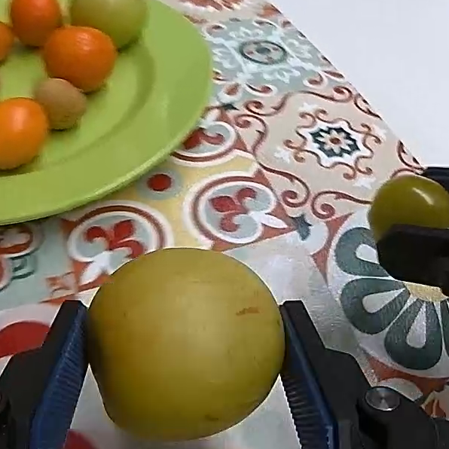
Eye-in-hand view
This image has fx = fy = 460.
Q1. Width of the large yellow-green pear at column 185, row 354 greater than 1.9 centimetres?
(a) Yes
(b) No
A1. a

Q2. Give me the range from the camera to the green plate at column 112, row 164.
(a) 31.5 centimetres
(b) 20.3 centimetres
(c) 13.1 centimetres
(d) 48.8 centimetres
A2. b

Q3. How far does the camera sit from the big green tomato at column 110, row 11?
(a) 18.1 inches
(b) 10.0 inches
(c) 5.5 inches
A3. b

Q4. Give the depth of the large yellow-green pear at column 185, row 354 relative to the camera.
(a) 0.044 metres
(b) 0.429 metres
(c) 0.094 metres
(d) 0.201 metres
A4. c

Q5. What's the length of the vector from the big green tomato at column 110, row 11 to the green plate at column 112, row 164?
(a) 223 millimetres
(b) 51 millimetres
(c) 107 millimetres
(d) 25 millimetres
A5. c

